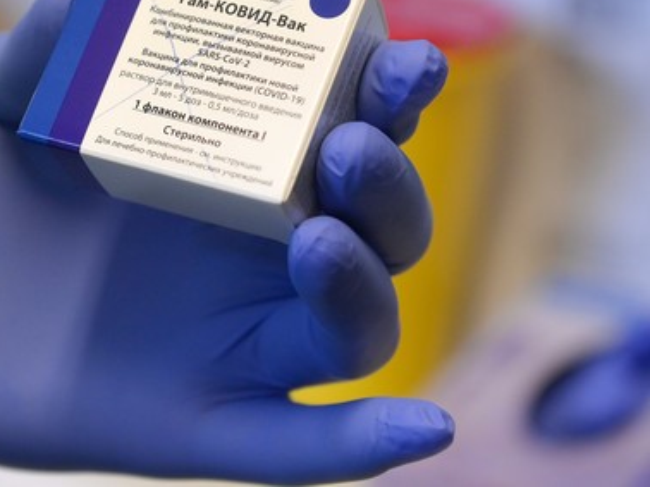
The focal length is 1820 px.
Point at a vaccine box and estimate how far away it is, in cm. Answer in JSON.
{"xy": [205, 76], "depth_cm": 39.6}
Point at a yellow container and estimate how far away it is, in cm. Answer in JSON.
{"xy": [446, 178], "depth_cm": 64.0}
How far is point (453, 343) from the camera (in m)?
0.683
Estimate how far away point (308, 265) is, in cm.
39.7
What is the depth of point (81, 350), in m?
0.472
